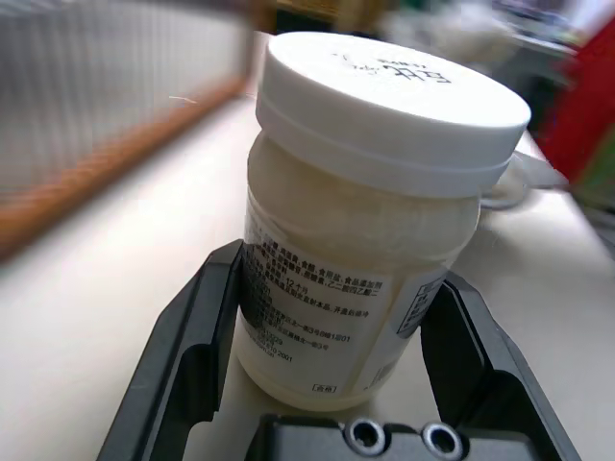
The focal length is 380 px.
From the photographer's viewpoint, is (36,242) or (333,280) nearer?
(333,280)

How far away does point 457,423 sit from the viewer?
80 millimetres

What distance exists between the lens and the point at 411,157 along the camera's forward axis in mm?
60

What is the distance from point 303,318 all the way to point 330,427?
0.026 meters

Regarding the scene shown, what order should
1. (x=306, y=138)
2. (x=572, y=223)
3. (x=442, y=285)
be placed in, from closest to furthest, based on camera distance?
(x=306, y=138)
(x=442, y=285)
(x=572, y=223)

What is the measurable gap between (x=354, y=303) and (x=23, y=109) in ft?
0.513

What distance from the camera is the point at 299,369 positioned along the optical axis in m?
0.092

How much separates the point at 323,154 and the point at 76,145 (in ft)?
0.549

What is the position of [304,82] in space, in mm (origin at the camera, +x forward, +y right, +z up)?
(61, -1, 24)

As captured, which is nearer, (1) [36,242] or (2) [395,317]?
(2) [395,317]

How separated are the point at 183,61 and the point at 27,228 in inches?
6.09

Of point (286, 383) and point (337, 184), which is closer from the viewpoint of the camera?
point (337, 184)

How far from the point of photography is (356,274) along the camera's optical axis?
73mm

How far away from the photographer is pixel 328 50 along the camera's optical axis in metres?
0.079

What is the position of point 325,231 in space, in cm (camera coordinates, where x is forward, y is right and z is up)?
(7.0, 0.3, 0.0)

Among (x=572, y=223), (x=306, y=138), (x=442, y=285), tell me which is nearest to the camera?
(x=306, y=138)

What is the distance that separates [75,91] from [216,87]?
16.1 centimetres

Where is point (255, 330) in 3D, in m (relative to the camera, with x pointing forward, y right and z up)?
(0.095, -0.013, -0.025)

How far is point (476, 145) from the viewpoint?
6.2 centimetres

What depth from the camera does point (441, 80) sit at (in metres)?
0.078

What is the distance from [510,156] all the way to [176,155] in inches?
8.11

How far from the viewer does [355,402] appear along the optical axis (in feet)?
0.344

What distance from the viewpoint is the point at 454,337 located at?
0.276ft
